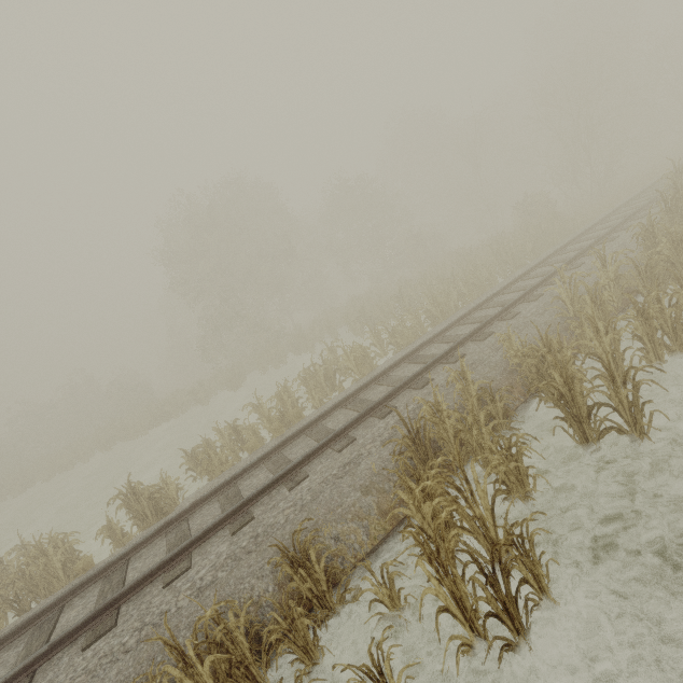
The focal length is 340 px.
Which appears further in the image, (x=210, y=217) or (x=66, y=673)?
(x=210, y=217)

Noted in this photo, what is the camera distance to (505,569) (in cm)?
336

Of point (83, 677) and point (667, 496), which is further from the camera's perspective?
point (83, 677)

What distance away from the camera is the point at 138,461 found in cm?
1993

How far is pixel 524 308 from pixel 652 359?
3.96 m

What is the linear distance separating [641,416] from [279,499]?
6.00 m

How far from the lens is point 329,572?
4.55m

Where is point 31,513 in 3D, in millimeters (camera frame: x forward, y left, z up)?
(21322, 19194, -10648)

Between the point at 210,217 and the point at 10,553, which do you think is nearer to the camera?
the point at 10,553

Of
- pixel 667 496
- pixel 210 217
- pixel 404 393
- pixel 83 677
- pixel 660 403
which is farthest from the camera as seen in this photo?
pixel 210 217

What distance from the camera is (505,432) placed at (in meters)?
6.47

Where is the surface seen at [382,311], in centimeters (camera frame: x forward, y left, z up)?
(1924, -231, 165)

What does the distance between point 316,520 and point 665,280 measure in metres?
9.65

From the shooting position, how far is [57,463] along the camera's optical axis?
2583cm

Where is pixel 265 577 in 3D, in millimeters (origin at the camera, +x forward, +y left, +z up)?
(5082, 1123, -3494)

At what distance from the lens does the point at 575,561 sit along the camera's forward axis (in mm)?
4156

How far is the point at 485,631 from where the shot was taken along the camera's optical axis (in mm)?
3193

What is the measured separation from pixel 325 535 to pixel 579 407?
13.9 feet

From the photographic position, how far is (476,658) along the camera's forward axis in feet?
12.3

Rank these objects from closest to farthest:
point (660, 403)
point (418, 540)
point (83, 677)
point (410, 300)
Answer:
point (418, 540), point (83, 677), point (660, 403), point (410, 300)
